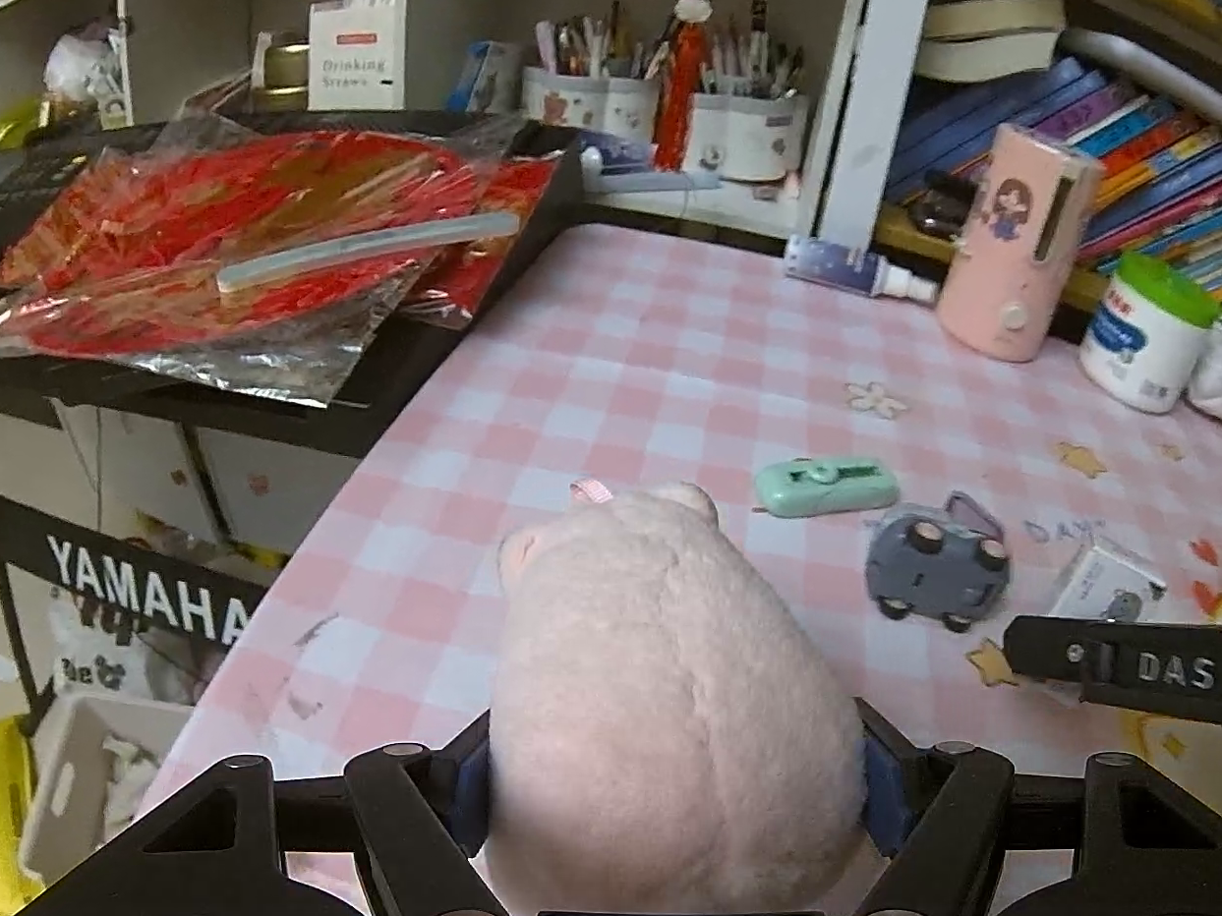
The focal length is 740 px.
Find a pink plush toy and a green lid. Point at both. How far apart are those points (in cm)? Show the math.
Pink plush toy: at (672, 739), depth: about 10.9 cm
Green lid: at (1164, 286), depth: about 42.3 cm
Gap in the image plane: about 40.3 cm
Depth gap = 42.3 - 10.9 = 31.4 cm
Total distance = sqrt(gap in the image plane^2 + depth gap^2) = sqrt(40.3^2 + 31.4^2) = 51.1 cm
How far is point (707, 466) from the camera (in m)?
0.350
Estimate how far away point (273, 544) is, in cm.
104.3
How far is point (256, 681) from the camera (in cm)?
23.1
